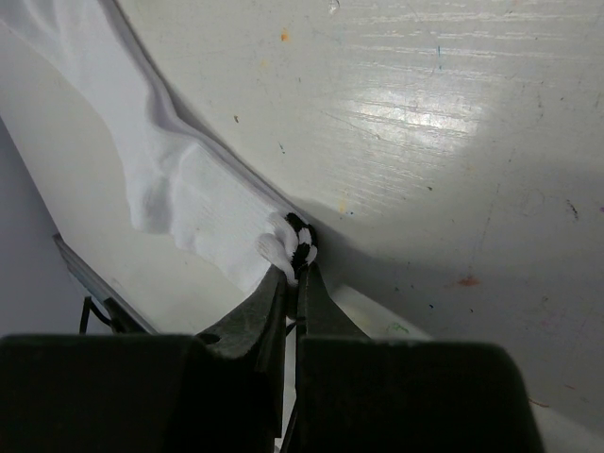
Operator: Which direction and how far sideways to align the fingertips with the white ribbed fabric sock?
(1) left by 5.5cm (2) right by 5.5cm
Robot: 1
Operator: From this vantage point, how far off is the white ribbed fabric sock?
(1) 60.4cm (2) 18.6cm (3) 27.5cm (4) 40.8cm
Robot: 2
